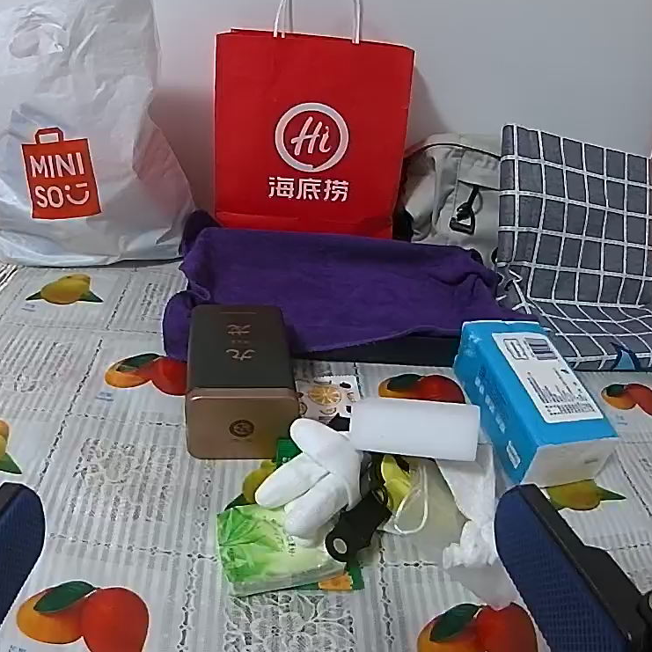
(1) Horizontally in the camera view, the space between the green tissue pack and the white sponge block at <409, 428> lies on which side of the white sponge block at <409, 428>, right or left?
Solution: left
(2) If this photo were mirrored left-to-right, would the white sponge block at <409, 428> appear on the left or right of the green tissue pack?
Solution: left
